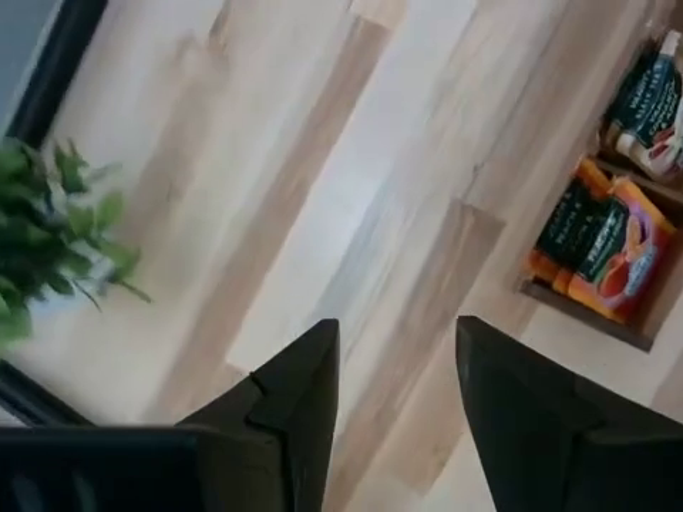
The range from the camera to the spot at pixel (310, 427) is 75 mm.
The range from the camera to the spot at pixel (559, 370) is 75 mm.
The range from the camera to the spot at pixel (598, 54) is 288 mm.
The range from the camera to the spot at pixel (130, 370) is 366 mm.
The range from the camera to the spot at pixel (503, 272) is 301 mm.
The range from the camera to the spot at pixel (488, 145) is 304 mm.
